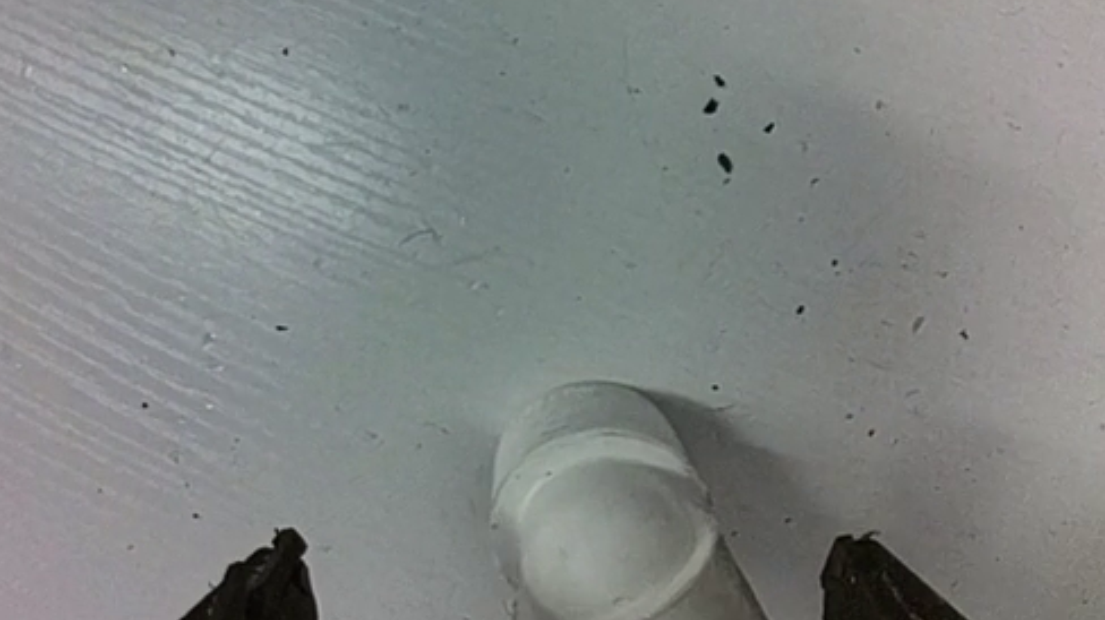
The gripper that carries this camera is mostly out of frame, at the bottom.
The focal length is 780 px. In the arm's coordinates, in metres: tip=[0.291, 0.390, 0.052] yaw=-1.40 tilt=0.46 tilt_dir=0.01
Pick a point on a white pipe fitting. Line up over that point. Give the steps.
White pipe fitting: pixel (623, 546)
Spot straight below the gripper: (578, 580)
Offset right in the image ≈ 0.007 m
Offset up in the image ≈ 0.004 m
Image right, in the arm's axes = (cos(yaw), sin(yaw)) = (cos(-1.40), sin(-1.40)) = (0.170, -0.985)
Image up, in the arm's axes = (-sin(yaw), cos(yaw)) = (0.985, 0.170)
Move = offset right × image right + offset up × image up = 0.007 × (0.170, -0.985) + 0.004 × (0.985, 0.170) = (0.005, -0.006) m
New position = tip + move = (0.291, 0.390) + (0.005, -0.006) = (0.296, 0.384) m
Distance to move = √(0.005² + (-0.006)²) = 0.008 m
Lined up before moving (within 0.02 m)? 0.008 < 0.02, so yes
